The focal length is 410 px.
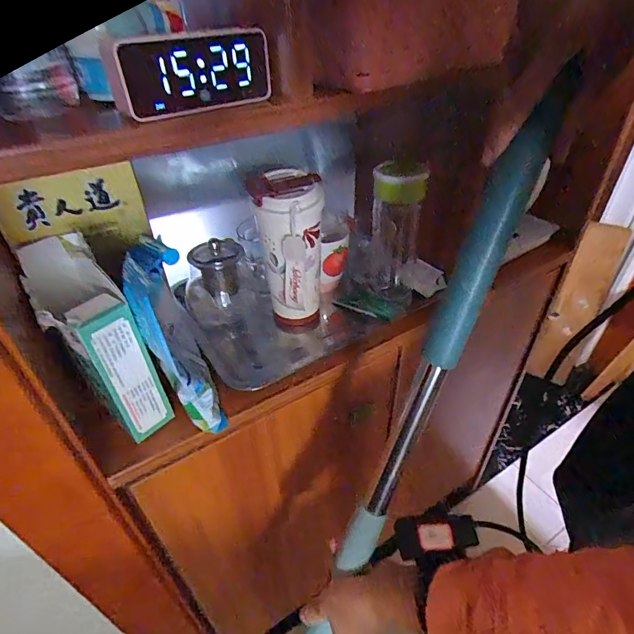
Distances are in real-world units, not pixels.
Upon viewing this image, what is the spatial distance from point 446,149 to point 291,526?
0.614 metres

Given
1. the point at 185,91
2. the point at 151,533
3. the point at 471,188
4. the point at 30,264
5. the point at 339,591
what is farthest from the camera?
the point at 471,188

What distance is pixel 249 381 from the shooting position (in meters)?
0.492

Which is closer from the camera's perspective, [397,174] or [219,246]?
[397,174]

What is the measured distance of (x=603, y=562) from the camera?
0.941 ft

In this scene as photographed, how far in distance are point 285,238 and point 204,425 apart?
227 mm

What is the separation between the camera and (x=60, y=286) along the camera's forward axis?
440 mm

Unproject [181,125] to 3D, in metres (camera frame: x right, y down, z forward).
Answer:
(-0.112, -0.158, 0.336)

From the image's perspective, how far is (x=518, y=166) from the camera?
1.807 feet

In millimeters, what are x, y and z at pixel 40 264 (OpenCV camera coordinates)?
(-288, -54, 425)

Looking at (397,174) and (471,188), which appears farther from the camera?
(471,188)

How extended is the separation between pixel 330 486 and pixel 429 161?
1.688ft

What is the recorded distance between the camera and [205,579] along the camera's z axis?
65.9 centimetres

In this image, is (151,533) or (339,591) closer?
(339,591)

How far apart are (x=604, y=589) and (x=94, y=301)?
444mm

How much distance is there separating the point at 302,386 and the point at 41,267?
0.311 m

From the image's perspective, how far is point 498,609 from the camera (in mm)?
307

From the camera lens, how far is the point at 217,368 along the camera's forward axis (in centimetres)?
48.6

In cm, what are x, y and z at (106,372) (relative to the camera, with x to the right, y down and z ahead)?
(-19.1, 5.0, 37.1)

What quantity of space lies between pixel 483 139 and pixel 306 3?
0.350m

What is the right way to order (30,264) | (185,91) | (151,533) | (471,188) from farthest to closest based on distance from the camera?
(471,188) → (151,533) → (30,264) → (185,91)

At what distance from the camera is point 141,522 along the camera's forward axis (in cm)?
45.1

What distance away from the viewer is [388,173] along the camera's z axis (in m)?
0.491
